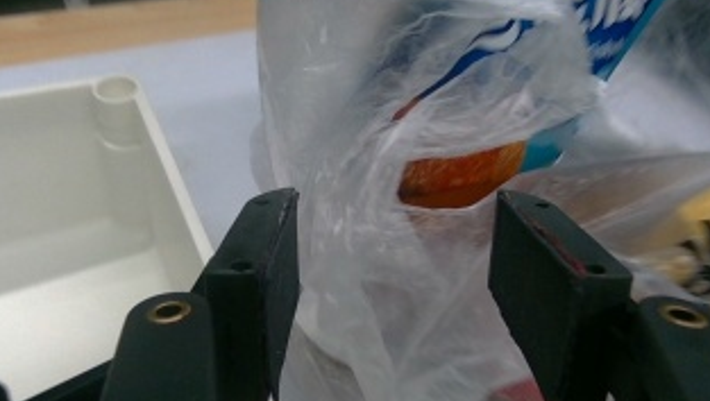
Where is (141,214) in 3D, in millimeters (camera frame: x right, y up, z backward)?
(-102, -7, -234)

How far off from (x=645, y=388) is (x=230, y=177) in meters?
0.25

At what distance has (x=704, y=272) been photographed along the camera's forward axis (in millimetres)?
158

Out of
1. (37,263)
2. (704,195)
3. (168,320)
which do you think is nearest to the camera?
(168,320)

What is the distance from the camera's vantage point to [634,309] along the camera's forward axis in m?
0.07

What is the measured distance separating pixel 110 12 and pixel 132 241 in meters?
0.25

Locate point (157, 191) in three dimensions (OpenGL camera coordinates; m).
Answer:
(-0.077, 0.004, -0.192)

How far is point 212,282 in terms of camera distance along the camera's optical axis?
0.238 feet

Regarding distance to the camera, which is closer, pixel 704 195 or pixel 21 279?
pixel 704 195

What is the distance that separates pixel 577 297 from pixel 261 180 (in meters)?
0.23

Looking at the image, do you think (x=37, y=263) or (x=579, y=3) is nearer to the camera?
(x=579, y=3)

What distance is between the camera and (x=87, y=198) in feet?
0.77

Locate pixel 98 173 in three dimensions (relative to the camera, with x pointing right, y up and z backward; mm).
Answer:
(-119, 13, -226)

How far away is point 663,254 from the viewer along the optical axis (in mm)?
166

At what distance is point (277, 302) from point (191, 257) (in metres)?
0.09

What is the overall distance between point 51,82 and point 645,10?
33.7 cm

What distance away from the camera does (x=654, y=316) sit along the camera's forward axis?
67 mm

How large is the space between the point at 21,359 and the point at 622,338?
0.22 m

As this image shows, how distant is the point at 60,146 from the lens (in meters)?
0.21

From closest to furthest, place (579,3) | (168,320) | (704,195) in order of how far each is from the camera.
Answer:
(168,320) → (704,195) → (579,3)

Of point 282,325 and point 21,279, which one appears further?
point 21,279

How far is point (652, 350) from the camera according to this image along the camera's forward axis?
2.47 inches

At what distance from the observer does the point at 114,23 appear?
1.268 feet
